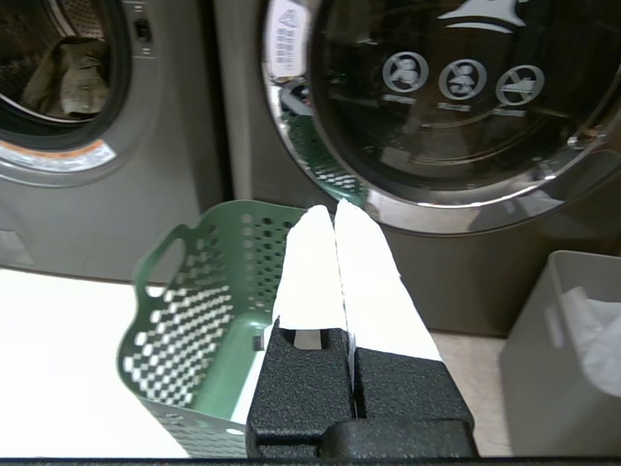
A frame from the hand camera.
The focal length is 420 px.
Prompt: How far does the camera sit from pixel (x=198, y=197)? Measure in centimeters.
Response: I'd say 79.3 cm.

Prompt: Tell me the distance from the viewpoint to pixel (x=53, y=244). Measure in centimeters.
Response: Maybe 90.7 cm.

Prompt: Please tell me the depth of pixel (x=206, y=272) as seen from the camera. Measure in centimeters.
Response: The depth is 75.0 cm.

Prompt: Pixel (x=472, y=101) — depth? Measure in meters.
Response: Depth: 0.574 m.

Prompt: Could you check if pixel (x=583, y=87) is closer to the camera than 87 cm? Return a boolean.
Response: true

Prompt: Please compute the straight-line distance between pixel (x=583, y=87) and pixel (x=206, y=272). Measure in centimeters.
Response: Estimated: 63.2 cm.

